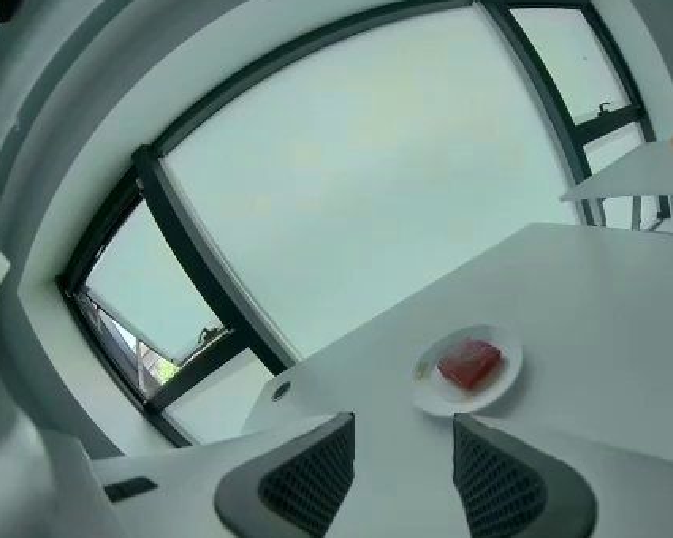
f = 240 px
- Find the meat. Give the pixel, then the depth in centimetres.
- <472, 363>, 22.2 cm
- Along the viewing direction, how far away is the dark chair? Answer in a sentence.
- This image doesn't seem to have a dark chair in it.
